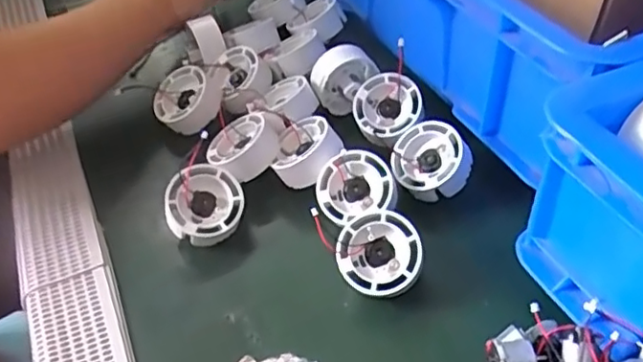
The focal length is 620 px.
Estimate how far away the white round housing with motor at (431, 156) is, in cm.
45.6
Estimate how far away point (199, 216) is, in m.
0.435
